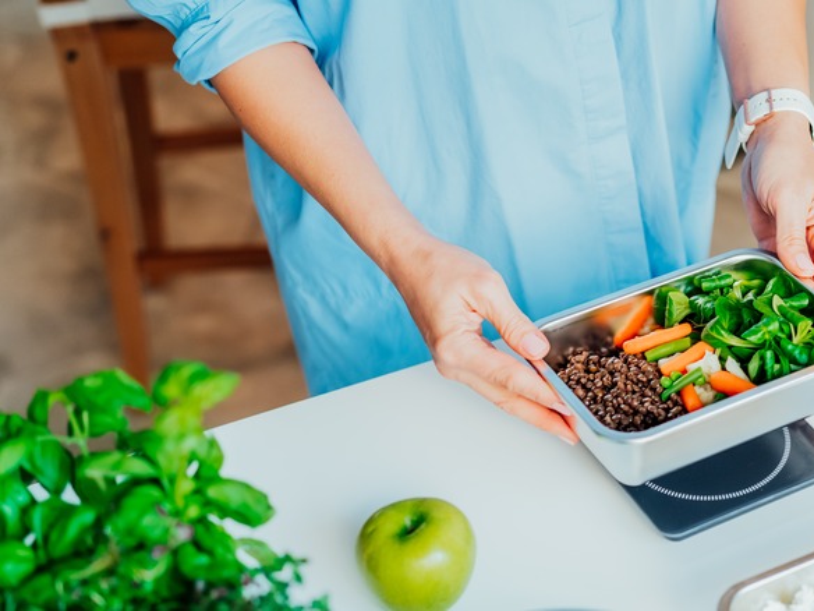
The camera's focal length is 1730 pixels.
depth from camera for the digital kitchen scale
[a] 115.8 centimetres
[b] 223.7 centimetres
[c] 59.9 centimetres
a
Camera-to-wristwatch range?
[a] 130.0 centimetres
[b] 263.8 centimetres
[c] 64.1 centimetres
a
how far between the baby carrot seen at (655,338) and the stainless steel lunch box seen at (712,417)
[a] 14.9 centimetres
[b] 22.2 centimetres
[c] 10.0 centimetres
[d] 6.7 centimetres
c
